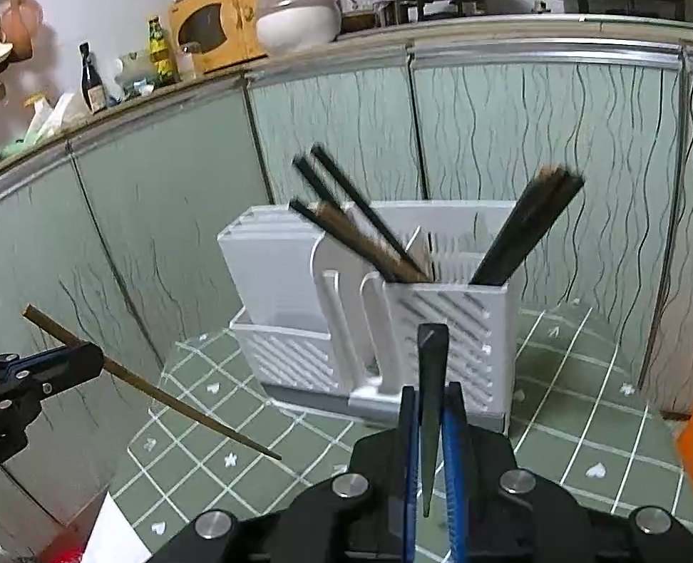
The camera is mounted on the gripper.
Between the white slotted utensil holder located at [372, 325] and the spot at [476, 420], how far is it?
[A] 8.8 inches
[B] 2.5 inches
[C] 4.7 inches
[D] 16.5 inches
C
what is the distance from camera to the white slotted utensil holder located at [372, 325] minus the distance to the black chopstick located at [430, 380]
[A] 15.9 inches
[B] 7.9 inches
B
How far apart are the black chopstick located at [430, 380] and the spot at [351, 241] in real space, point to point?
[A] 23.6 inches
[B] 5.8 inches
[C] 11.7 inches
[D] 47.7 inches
B
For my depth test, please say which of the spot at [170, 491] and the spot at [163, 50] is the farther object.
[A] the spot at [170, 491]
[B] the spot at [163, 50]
B
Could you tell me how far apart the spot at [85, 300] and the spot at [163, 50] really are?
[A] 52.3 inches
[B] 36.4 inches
B
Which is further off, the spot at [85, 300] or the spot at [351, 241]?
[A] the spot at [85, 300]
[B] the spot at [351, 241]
A
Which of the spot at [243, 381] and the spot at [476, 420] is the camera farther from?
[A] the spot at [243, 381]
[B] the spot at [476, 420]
A
